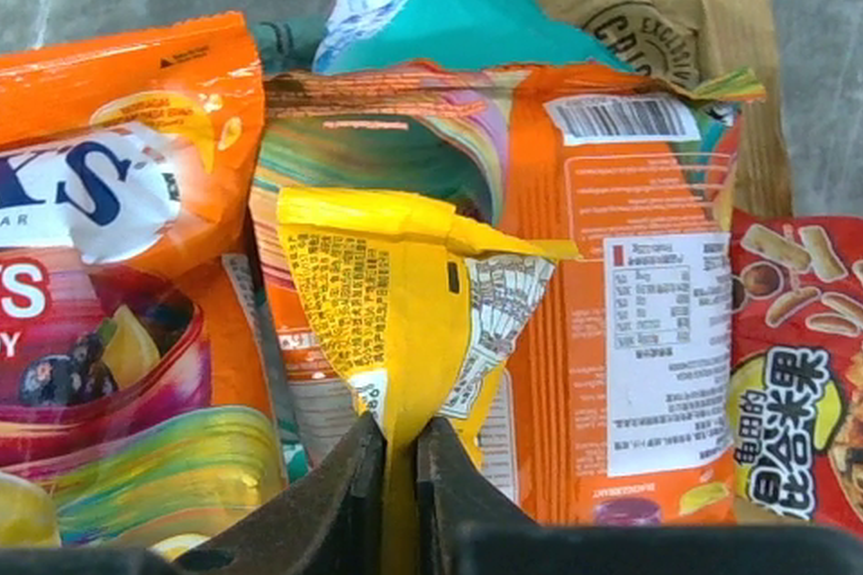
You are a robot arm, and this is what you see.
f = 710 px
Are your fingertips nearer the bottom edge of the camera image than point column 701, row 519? no
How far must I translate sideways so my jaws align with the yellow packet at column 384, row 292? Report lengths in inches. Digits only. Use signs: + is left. +0.3
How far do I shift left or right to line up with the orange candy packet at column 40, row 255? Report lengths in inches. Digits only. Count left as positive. +3.0
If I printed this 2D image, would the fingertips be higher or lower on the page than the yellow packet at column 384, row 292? lower
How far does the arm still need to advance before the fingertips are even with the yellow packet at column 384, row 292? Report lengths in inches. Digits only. 0.6
